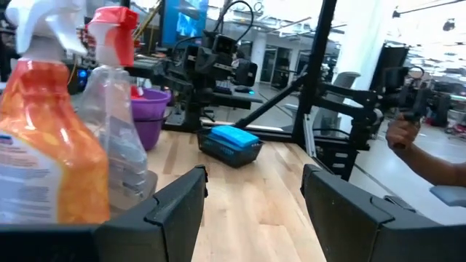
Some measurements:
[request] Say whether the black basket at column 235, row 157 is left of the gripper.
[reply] yes
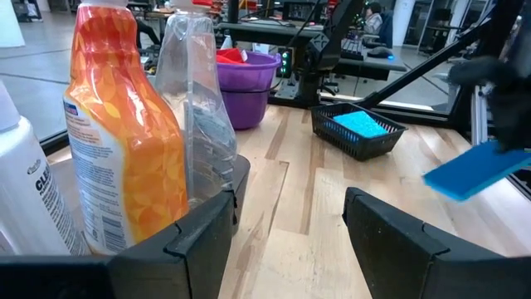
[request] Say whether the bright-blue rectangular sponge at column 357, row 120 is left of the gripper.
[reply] no
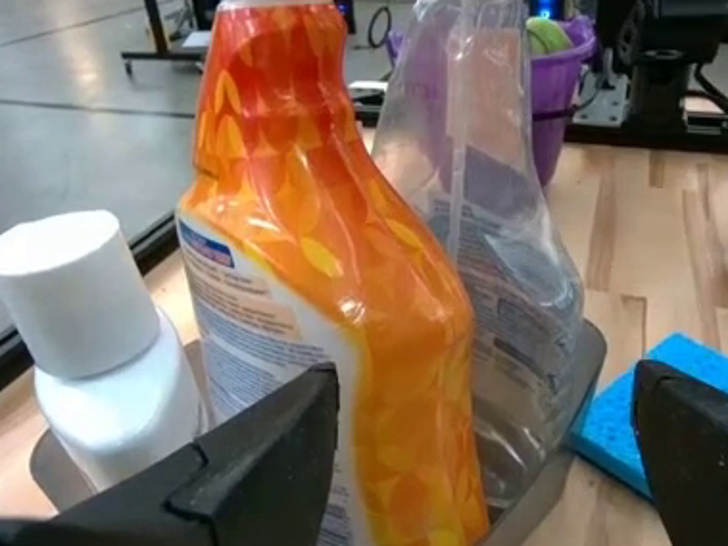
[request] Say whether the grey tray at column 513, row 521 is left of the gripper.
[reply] no
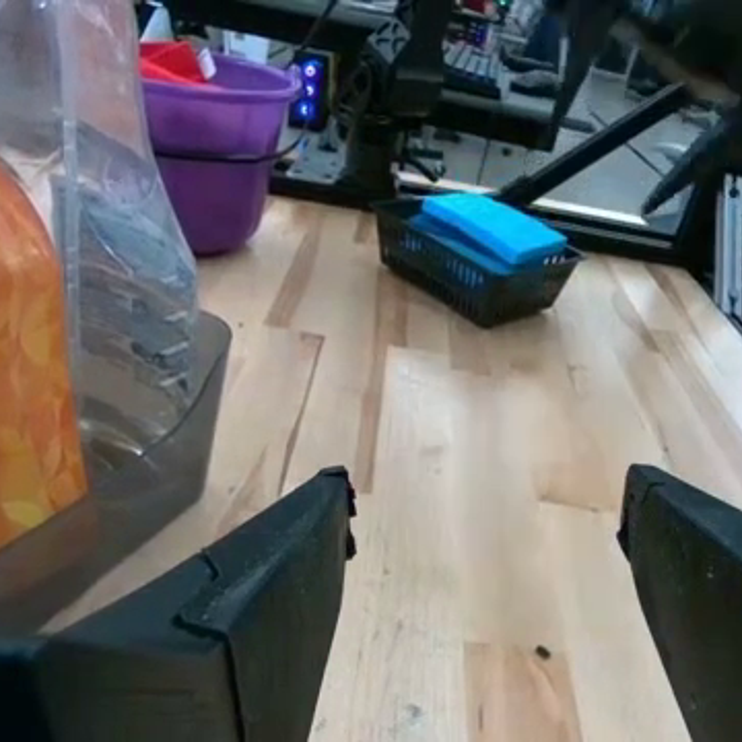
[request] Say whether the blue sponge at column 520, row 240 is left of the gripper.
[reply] no
